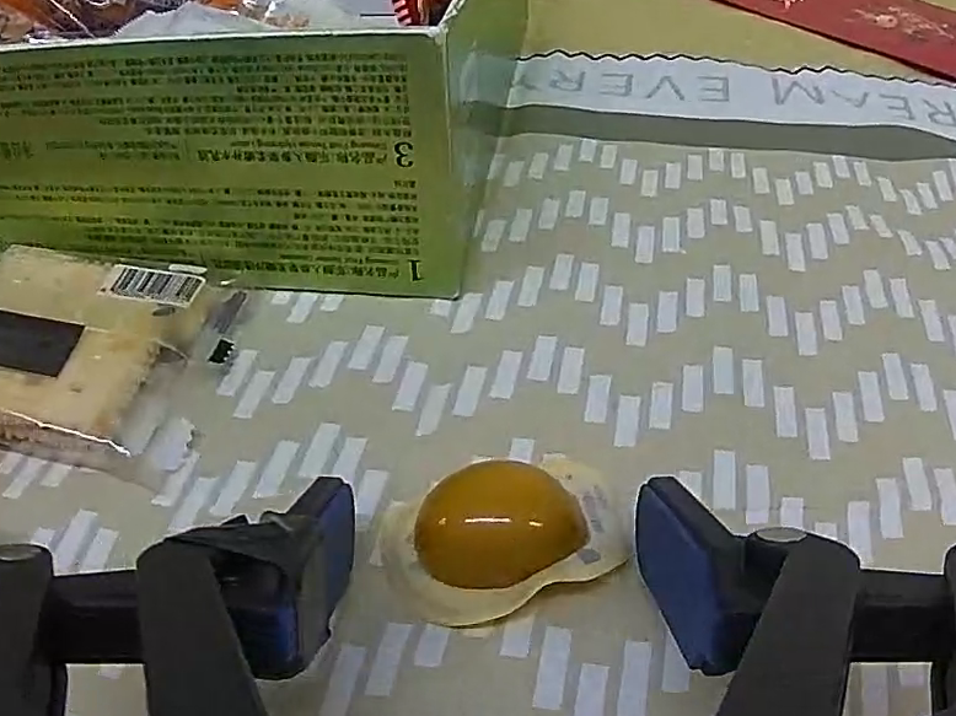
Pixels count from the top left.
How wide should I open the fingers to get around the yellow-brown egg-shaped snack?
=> Approx. 0.029 m.
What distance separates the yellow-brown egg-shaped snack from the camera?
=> Approx. 0.157 m.
